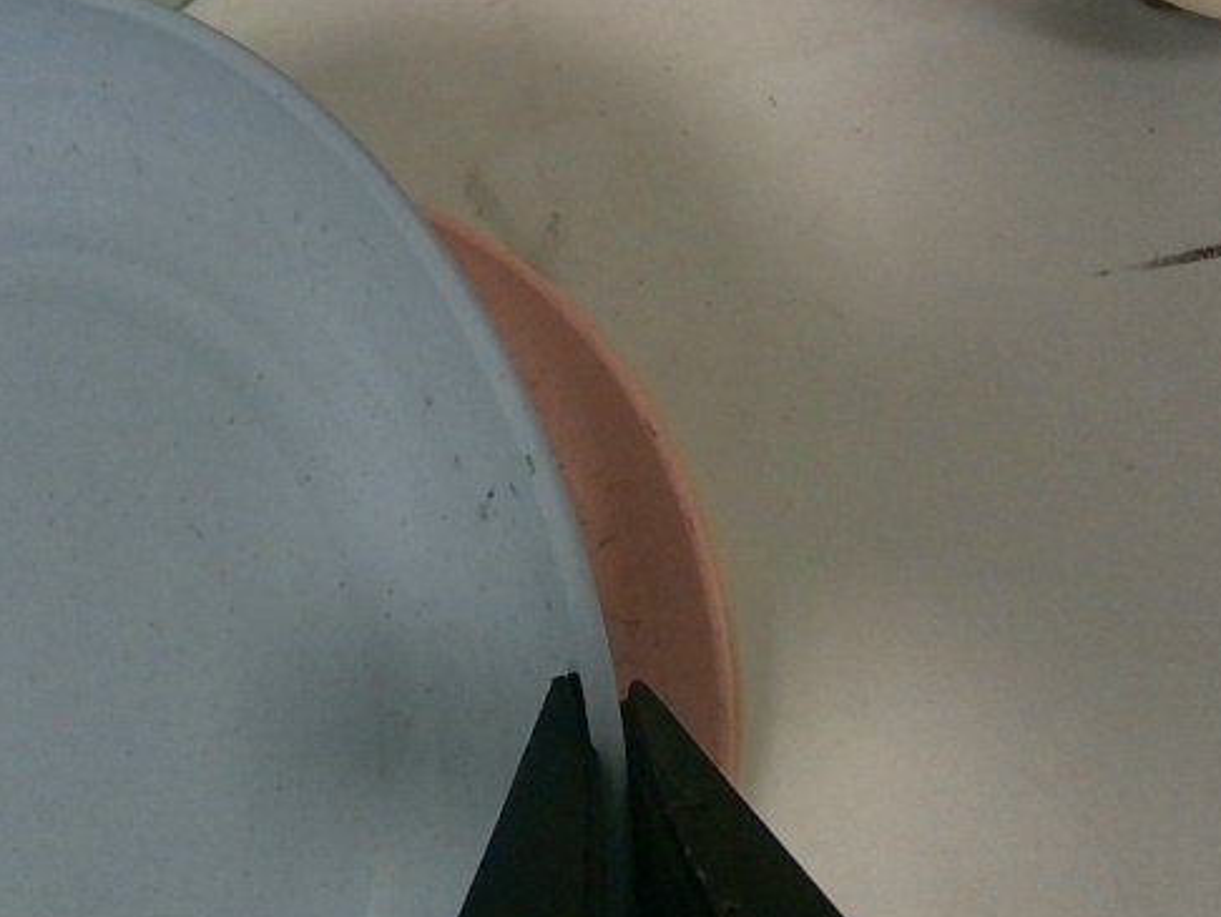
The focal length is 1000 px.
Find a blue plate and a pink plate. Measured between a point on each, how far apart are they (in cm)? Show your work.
Blue plate: pixel (51, 561), depth ≈ 14.4 cm
Pink plate: pixel (639, 516), depth ≈ 19.2 cm
Offset in the image plane ≈ 9.3 cm
Depth offset = 19.2 − 14.4 = 4.8 cm
Straight-line distance = √(offset in the image plane² + depth offset²) = √(9.3² + 4.8²) = 10.5 cm
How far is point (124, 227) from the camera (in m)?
0.143
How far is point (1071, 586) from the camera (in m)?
0.181
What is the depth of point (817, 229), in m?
0.213
